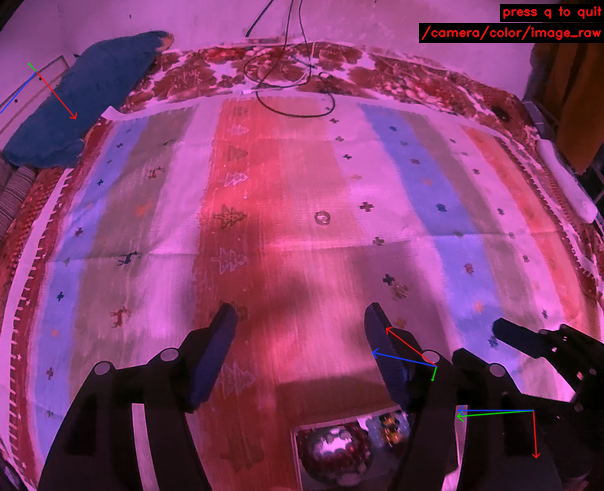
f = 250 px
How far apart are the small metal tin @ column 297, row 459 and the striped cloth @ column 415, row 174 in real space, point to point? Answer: About 44.5 cm.
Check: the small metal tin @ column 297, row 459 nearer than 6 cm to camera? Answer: No.
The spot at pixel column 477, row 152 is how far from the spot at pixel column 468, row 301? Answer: About 46.1 cm.
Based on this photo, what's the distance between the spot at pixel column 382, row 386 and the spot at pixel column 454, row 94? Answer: About 92.8 cm.
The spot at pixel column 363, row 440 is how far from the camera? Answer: About 18.5 cm.
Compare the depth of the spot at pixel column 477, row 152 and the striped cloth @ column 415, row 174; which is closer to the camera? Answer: The striped cloth @ column 415, row 174.
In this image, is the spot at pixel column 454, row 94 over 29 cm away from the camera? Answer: Yes.
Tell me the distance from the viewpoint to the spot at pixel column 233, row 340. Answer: About 23.0 cm.
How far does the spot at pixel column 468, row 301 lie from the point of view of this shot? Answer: About 27.8 cm.
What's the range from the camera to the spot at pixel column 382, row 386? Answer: About 22.1 cm.
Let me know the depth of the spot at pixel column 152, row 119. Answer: About 44.0 cm.
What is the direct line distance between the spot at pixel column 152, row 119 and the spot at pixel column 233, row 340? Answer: About 52.0 cm.
